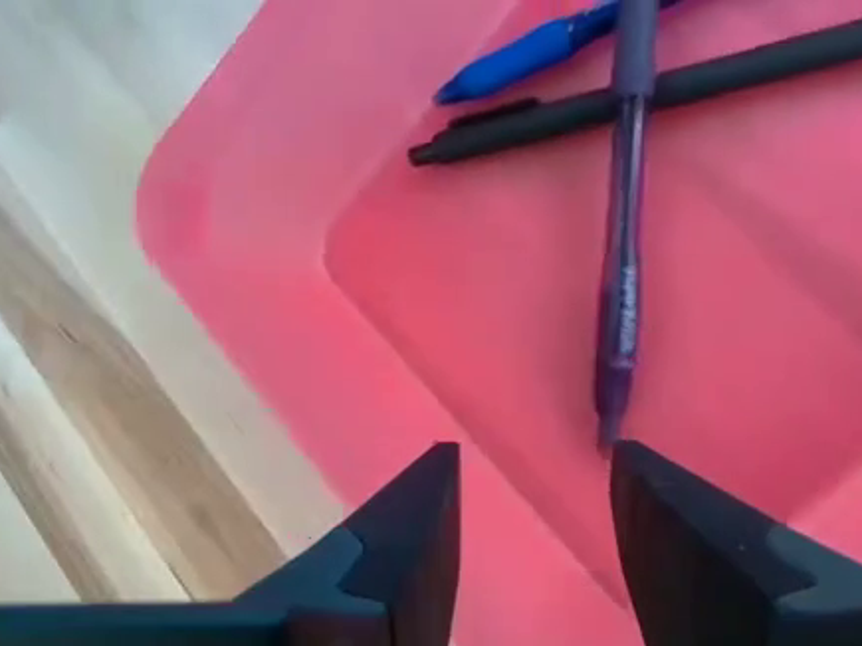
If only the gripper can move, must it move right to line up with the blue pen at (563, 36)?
Yep
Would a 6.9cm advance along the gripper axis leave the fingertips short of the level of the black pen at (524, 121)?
Yep
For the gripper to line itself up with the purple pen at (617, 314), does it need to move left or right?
Right
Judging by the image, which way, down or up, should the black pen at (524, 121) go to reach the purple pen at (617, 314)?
Down
